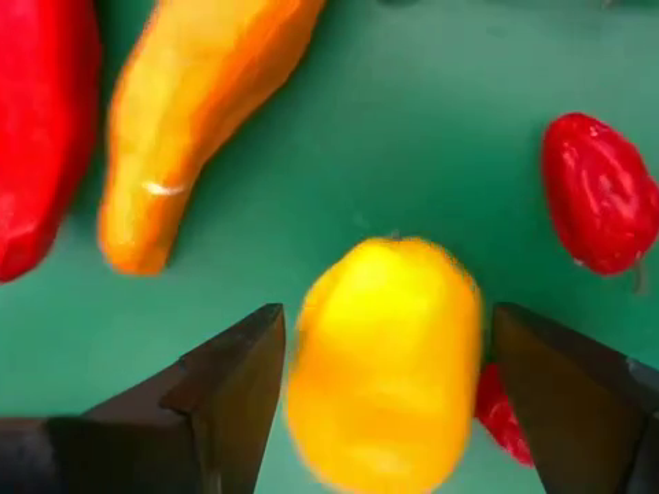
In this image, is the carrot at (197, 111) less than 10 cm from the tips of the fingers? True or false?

true

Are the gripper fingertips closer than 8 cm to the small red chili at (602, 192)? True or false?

true

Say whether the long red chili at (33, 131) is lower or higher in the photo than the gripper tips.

The long red chili at (33, 131) is higher in the photo.

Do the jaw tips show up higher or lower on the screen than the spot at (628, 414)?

In the camera image, the jaw tips appear higher than the spot at (628, 414).

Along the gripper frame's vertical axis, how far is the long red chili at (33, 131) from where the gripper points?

Go 4.3 cm up.

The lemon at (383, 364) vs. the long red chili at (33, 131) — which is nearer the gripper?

I'd say the lemon.

